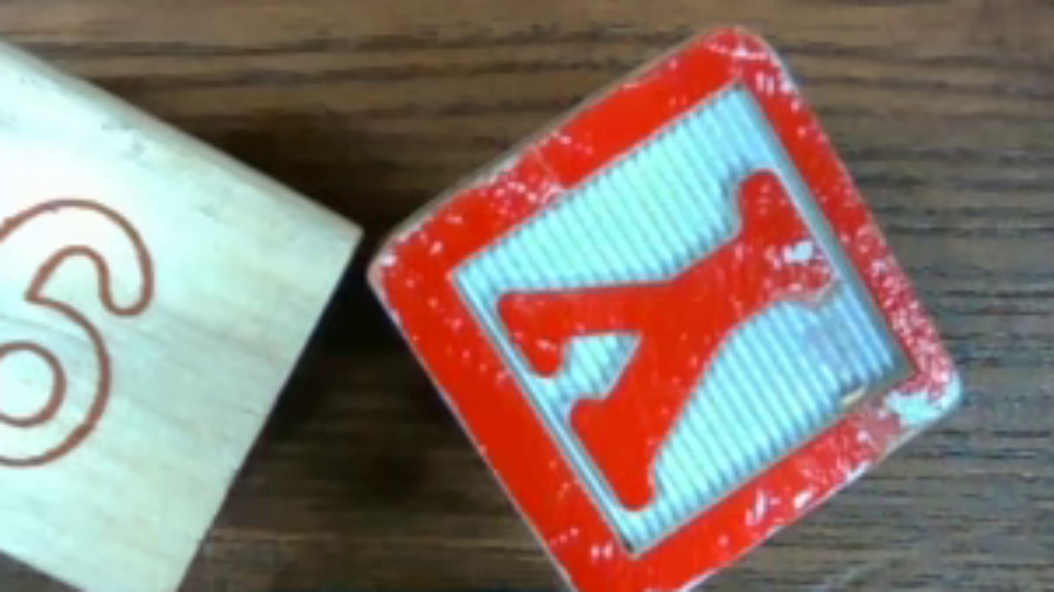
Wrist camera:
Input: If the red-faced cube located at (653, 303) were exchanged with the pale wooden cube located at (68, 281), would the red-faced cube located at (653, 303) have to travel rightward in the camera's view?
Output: no
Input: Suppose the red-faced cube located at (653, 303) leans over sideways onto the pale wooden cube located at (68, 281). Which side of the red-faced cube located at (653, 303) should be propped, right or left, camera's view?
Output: left
